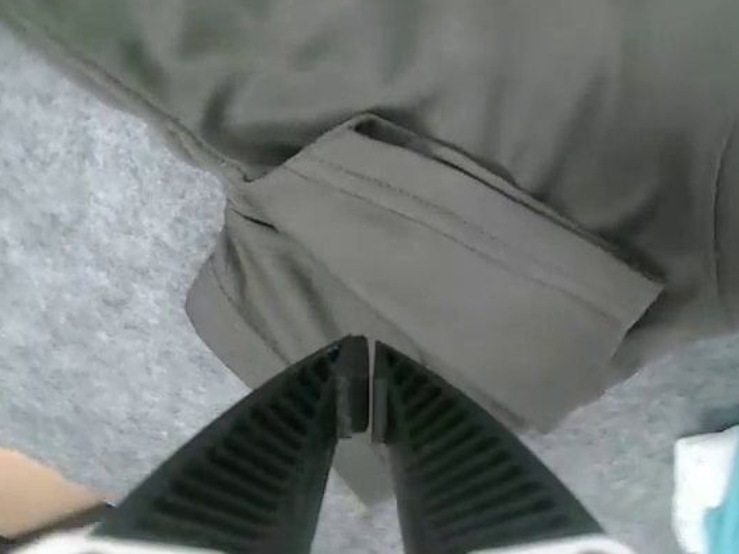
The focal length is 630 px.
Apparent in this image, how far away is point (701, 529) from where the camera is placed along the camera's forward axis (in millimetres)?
236

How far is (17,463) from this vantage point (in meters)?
0.261

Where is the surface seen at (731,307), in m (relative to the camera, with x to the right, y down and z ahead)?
(0.125, 0.011, 0.212)

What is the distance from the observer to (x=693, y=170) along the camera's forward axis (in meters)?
0.191

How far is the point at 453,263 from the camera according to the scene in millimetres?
212

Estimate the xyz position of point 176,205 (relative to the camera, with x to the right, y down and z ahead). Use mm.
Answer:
(-63, -23, 209)

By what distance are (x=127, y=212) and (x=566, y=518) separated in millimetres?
174

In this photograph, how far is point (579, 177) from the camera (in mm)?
195

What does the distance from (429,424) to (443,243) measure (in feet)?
0.362

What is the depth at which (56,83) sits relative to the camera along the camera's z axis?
19.4cm

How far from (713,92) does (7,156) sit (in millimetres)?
218

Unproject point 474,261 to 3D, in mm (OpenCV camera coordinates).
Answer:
(36, -5, 211)

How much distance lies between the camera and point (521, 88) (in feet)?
0.607

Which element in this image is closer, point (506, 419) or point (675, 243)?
point (675, 243)

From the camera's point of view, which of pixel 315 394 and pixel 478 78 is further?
pixel 478 78

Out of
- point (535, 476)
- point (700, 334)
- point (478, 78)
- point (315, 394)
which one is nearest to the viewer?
point (535, 476)

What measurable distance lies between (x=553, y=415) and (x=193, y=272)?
0.142 metres

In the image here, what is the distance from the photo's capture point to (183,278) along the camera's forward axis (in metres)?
0.221

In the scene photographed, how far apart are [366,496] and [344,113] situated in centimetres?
15.5

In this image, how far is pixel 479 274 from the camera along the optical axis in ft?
0.700

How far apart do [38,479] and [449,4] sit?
24.0cm

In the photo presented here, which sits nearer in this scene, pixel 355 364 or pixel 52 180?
pixel 355 364

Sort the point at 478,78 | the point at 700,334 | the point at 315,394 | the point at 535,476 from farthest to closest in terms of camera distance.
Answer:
the point at 700,334
the point at 478,78
the point at 315,394
the point at 535,476
